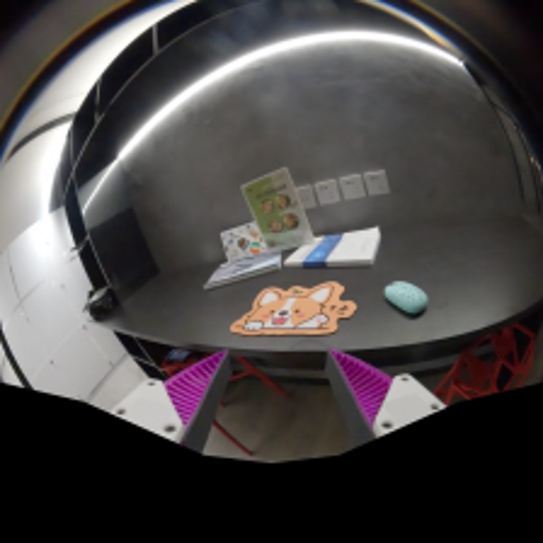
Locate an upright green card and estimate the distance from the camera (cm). (x=267, y=197), 80 cm
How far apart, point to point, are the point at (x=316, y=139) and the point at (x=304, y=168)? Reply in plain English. About 13 cm apart.
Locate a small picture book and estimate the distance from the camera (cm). (x=246, y=241), 97 cm
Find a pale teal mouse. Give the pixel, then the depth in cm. (x=406, y=296), 34 cm
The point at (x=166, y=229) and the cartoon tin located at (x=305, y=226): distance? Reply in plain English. No cartoon tin in view, so I can't say.
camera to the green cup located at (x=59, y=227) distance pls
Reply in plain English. I can't spot any green cup.
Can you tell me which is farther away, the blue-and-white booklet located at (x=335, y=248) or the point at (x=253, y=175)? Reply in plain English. The point at (x=253, y=175).
